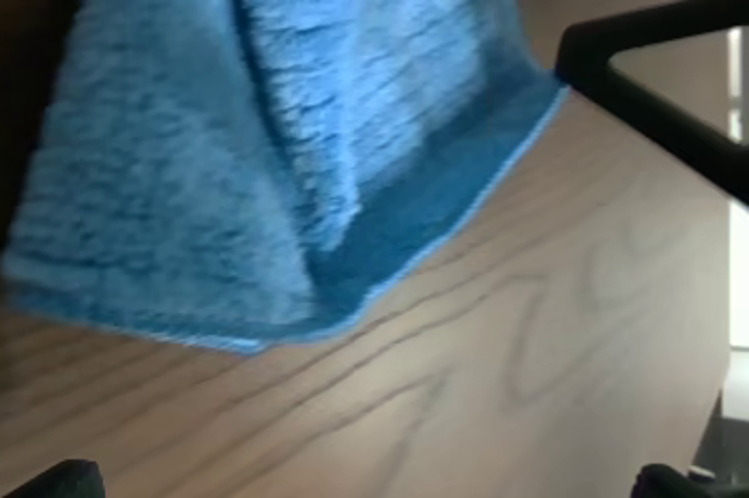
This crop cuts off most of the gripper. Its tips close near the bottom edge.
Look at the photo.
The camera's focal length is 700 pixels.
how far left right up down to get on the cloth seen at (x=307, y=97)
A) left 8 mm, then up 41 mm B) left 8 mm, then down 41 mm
A
